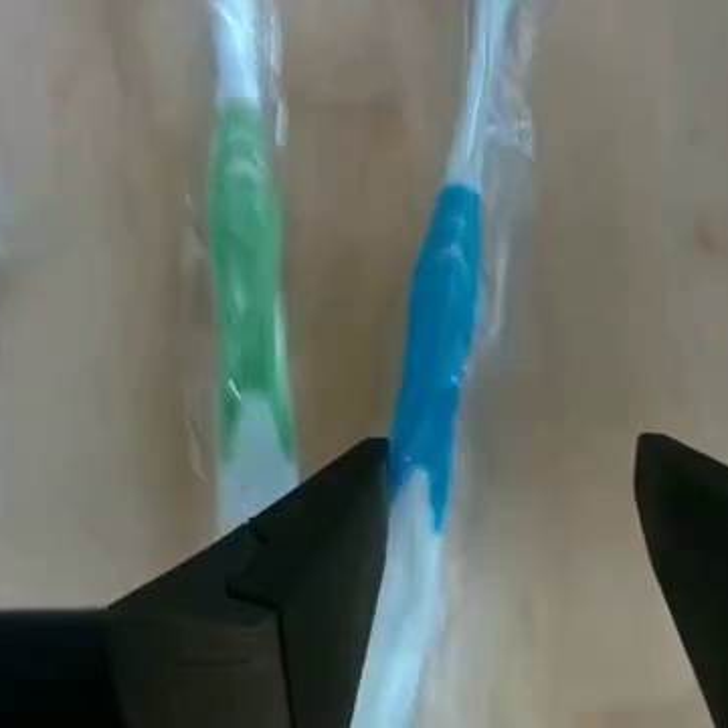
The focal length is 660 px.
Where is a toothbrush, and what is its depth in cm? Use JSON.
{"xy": [447, 276], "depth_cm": 11.7}
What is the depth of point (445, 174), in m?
0.119
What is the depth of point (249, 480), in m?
0.118
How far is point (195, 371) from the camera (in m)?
0.119
